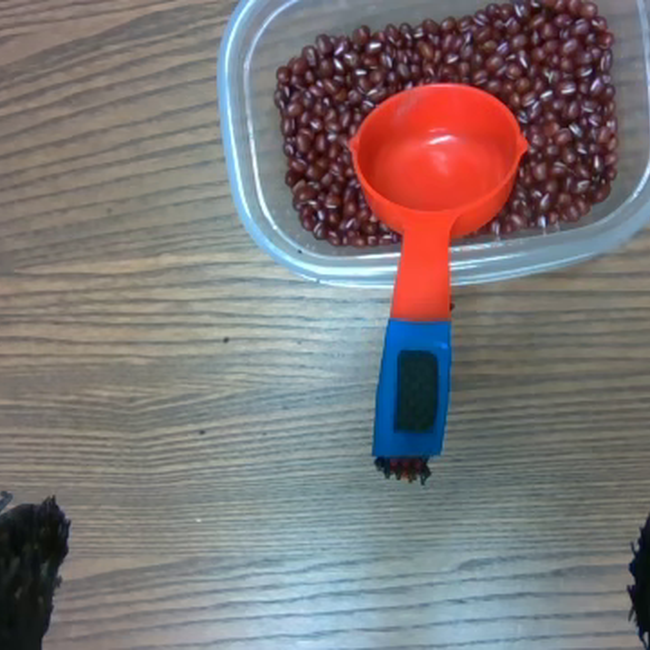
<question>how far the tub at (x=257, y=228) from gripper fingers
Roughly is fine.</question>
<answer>Looks like 144 mm.</answer>
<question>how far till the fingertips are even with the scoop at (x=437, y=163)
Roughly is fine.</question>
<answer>Estimated 178 mm.</answer>
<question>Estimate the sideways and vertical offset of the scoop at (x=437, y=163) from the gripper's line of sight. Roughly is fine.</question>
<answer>Needs 33 mm right and 30 mm up to point at the scoop at (x=437, y=163).</answer>
